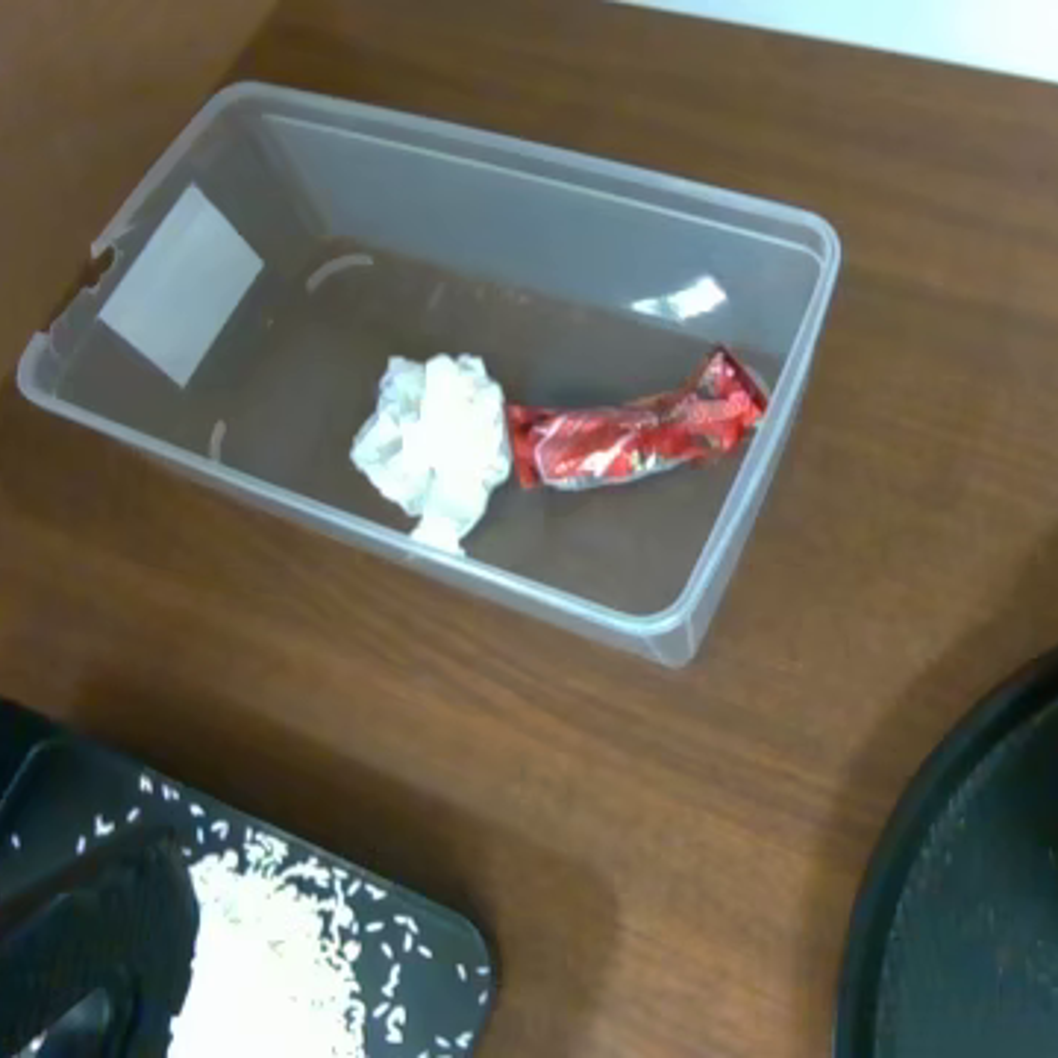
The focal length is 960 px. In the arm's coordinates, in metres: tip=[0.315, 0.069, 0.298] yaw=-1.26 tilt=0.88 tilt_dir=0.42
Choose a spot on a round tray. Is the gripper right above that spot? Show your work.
Round tray: pixel (985, 971)
Spot straight below the gripper: (762, 932)
Offset right in the image ≈ 0.083 m
Offset up in the image ≈ -0.014 m
Image right, in the arm's axes = (cos(yaw), sin(yaw)) = (cos(-1.26), sin(-1.26)) = (0.306, -0.952)
Image up, in the arm's axes = (-sin(yaw), cos(yaw)) = (0.952, 0.306)
Move = offset right · image right + offset up · image up = 0.083 · (0.306, -0.952) + (-0.014) · (0.952, 0.306) = (0.012, -0.083) m
New position = tip + move = (0.315, 0.069) + (0.012, -0.083) = (0.327, -0.014) m
Distance to move = √(0.012² + (-0.083)²) = 0.084 m
Lined up (within 0.02 m)? 0.084 ≥ 0.02, so no
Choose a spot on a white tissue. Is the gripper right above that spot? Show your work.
White tissue: pixel (430, 454)
Spot straight below the gripper: (762, 932)
Offset right in the image ≈ -0.142 m
Offset up in the image ≈ 0.200 m
Image right, in the arm's axes = (cos(yaw), sin(yaw)) = (cos(-1.26), sin(-1.26)) = (0.306, -0.952)
Image up, in the arm's axes = (-sin(yaw), cos(yaw)) = (0.952, 0.306)
Move = offset right · image right + offset up · image up = -0.142 · (0.306, -0.952) + 0.200 · (0.952, 0.306) = (0.147, 0.196) m
New position = tip + move = (0.315, 0.069) + (0.147, 0.196) = (0.462, 0.265) m
Distance to move = √(0.147² + 0.196²) = 0.245 m
Lined up (within 0.02 m)? 0.245 ≥ 0.02, so no
